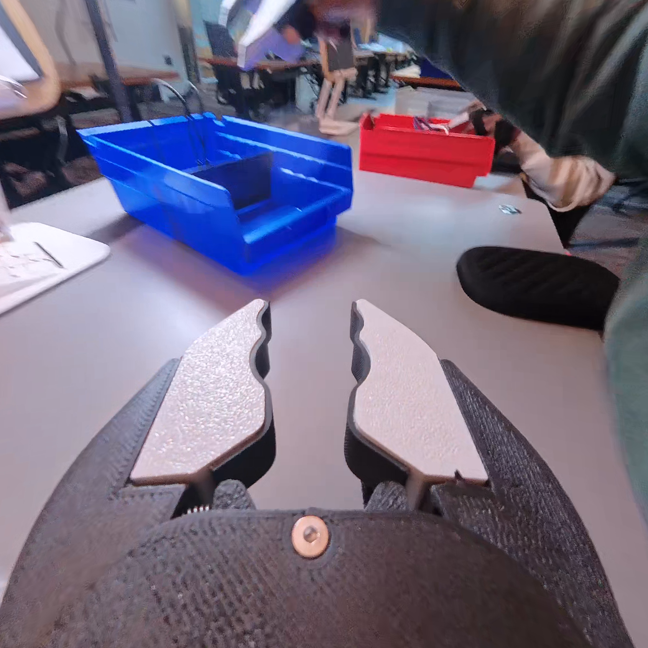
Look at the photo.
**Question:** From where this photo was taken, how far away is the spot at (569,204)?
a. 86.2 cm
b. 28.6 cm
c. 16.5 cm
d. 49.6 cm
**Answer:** a.

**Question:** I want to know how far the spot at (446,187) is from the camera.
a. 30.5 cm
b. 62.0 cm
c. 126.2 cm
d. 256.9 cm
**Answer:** b.

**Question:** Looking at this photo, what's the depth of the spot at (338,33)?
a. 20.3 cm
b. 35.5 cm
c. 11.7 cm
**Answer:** b.

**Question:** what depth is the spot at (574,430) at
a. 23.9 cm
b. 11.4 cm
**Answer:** a.

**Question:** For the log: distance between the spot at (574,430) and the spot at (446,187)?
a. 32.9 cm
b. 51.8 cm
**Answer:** b.

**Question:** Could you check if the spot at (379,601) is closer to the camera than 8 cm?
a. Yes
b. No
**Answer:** a.

